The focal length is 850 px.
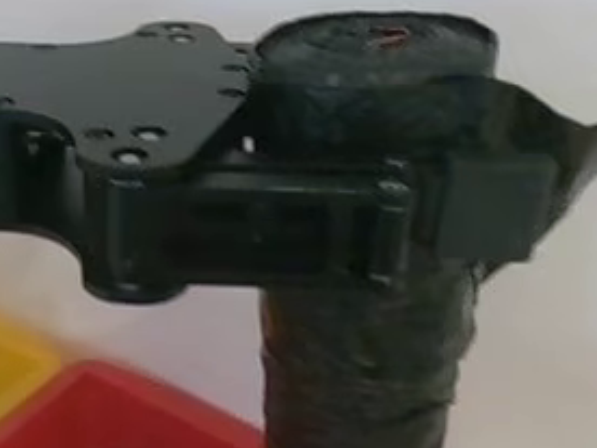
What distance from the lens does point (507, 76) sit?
0.958 ft

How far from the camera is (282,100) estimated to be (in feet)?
0.51

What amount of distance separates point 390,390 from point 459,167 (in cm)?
5.2

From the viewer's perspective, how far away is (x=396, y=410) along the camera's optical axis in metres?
0.18

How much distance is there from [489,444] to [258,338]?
0.348ft

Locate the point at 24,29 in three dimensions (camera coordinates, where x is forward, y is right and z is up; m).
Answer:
(0.375, -0.121, 0.087)

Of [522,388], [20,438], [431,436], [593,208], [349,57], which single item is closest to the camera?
[349,57]

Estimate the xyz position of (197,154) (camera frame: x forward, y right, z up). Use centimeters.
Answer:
(13.8, -1.6, 1.1)

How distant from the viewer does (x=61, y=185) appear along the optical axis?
153 millimetres

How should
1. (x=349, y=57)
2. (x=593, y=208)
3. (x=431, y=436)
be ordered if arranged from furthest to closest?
(x=593, y=208)
(x=431, y=436)
(x=349, y=57)

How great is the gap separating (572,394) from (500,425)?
0.03 metres

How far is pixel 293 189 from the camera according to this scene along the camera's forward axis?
0.450 feet

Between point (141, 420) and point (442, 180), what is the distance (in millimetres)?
287

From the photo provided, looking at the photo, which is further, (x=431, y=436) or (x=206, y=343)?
(x=206, y=343)

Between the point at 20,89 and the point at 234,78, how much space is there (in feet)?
0.14

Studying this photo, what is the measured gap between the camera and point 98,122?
0.478ft

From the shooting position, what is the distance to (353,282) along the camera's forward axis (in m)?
0.14

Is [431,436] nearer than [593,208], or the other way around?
[431,436]

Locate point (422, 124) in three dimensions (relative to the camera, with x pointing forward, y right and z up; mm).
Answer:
(151, 20, 16)

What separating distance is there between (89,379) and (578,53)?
25.9 centimetres

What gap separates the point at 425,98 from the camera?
150mm

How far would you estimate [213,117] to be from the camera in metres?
0.15

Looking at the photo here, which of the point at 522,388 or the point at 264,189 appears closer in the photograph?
the point at 264,189
